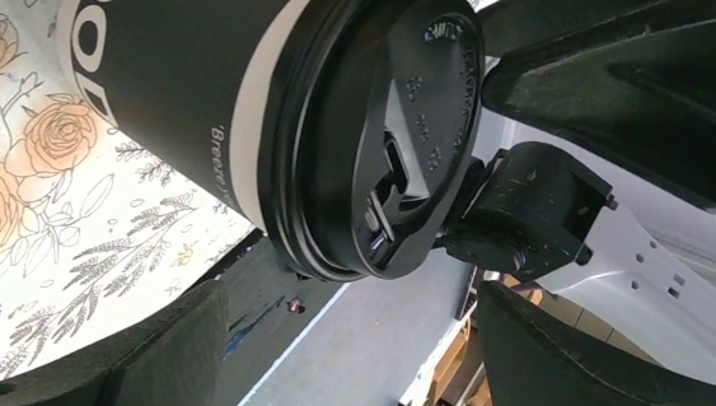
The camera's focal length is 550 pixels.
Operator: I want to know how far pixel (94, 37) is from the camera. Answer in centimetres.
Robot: 16.4 centimeters
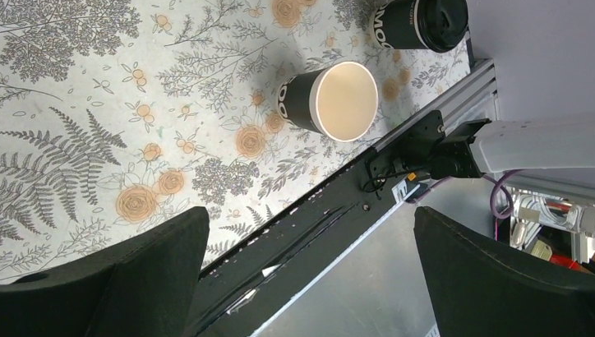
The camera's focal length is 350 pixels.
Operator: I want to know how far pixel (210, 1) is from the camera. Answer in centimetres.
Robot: 39.2 centimeters
